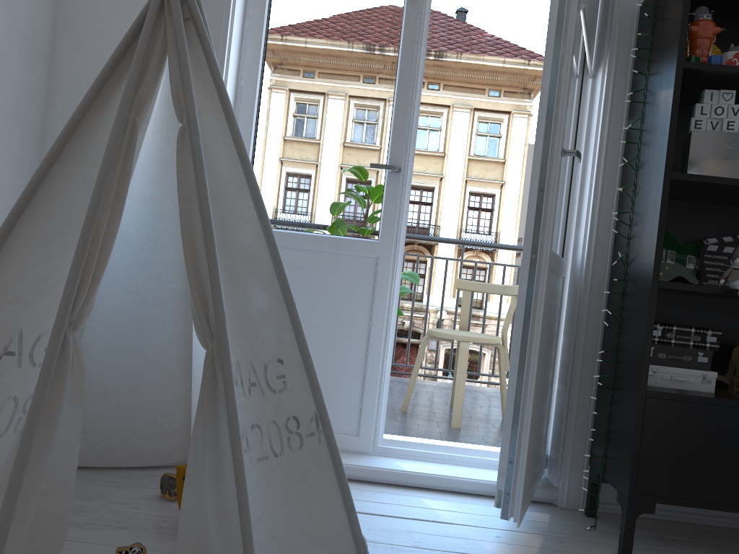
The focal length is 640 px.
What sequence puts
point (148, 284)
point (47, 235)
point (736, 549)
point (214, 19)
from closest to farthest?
point (47, 235)
point (148, 284)
point (736, 549)
point (214, 19)

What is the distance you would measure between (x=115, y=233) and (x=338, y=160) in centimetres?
114

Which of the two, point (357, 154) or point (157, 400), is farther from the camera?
point (357, 154)

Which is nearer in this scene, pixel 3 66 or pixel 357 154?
pixel 3 66

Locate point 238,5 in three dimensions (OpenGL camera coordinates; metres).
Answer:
(-0.45, 0.96, -2.21)

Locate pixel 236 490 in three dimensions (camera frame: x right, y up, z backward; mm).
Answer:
(-254, -398, -1222)

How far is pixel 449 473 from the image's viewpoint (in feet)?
7.15

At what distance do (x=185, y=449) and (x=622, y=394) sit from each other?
1.38 metres

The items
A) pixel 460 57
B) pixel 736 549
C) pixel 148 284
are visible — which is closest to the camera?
pixel 148 284

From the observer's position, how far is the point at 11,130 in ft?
6.69

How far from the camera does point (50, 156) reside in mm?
1382

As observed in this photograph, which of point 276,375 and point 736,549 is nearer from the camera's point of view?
point 276,375

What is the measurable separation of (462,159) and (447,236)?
3.00 meters

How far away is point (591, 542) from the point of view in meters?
1.85

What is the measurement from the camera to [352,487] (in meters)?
2.09

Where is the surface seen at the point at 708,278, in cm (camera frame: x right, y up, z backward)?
(106, 1, -200)

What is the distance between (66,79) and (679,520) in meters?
2.55

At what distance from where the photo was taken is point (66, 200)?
4.58 feet

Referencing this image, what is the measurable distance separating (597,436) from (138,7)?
6.89ft

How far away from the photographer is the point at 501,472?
1767 millimetres

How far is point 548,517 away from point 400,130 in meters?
1.39

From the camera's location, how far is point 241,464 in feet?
3.92

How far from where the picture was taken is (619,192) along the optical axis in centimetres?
210
